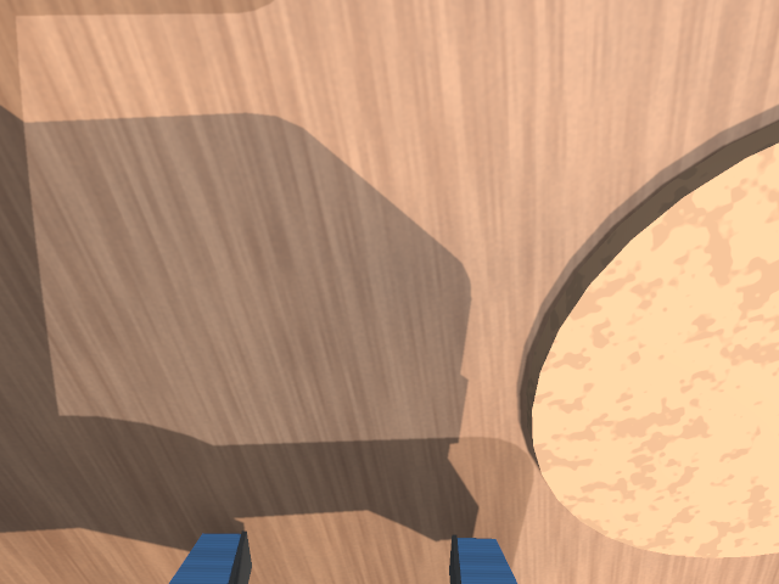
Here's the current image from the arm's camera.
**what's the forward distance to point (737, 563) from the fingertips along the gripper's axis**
about 10 millimeters

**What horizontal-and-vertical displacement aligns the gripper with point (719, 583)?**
right: 78 millimeters / down: 23 millimeters

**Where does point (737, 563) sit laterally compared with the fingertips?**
right: 79 millimeters

